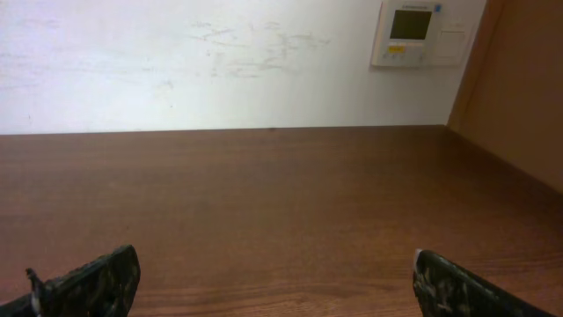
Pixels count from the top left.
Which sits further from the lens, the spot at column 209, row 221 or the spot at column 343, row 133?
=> the spot at column 343, row 133
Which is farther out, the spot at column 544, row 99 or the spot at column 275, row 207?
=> the spot at column 544, row 99
